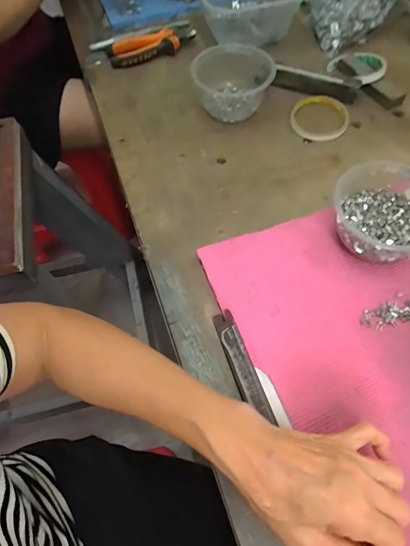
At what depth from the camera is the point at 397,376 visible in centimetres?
36.5

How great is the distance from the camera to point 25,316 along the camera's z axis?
0.33 m

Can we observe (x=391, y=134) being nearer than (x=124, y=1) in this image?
Yes

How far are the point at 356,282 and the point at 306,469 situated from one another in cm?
21.9

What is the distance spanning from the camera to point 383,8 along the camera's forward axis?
615mm

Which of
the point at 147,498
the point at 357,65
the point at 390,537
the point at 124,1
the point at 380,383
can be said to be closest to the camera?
the point at 390,537

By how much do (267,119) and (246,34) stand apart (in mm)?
213

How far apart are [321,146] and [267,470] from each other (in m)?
0.43

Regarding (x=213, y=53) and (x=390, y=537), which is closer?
(x=390, y=537)

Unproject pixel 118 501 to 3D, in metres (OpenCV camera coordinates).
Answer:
(-0.115, 0.303, 0.506)

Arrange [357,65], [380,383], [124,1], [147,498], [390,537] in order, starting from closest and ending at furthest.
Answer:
[390,537]
[380,383]
[147,498]
[357,65]
[124,1]

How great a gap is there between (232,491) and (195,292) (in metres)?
0.20

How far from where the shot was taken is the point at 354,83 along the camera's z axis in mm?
554

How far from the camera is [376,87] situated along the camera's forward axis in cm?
55.4

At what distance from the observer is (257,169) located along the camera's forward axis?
511 millimetres

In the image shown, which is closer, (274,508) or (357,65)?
(274,508)

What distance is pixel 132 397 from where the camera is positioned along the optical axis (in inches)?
12.18

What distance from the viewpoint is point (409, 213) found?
415mm

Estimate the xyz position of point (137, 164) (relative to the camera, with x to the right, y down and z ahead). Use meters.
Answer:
(-0.092, -0.149, 0.523)

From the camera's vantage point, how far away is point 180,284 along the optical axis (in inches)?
17.34

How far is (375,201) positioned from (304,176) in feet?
0.37

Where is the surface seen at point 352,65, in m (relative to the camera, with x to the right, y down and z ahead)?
(0.227, -0.320, 0.587)

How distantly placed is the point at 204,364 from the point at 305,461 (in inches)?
5.79
